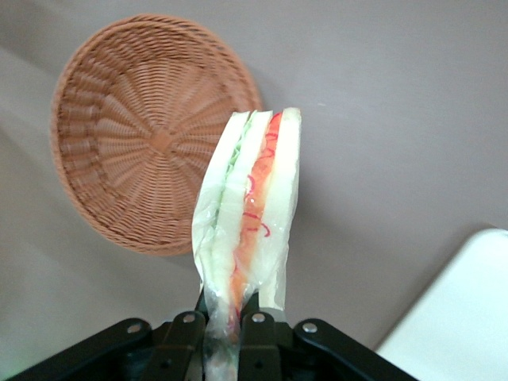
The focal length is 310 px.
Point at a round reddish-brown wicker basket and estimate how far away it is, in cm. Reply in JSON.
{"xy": [148, 93], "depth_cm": 41.4}
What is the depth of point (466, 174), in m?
0.36
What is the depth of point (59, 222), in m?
0.49
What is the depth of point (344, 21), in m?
0.36
